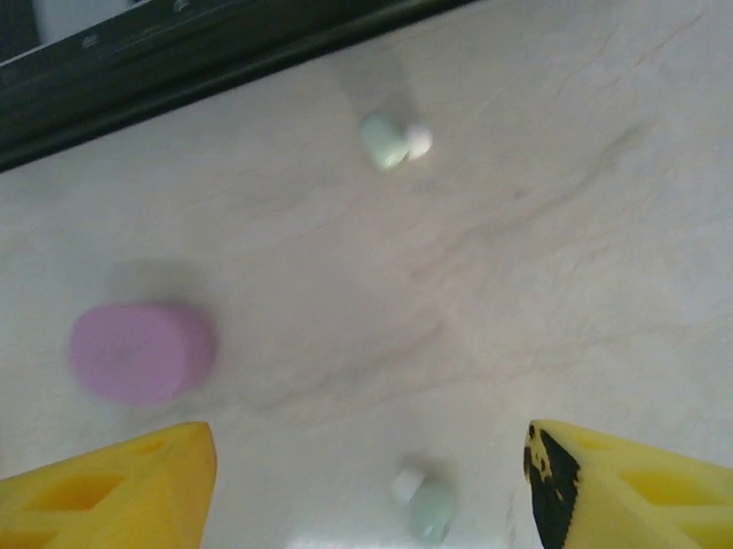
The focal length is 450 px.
Point 412,527 is at a depth of 0.176 m.
Straight-line distance, point 593,183 to point 698,318: 0.057 m.
The z-distance from the camera to point 284,379 is 0.189 m.
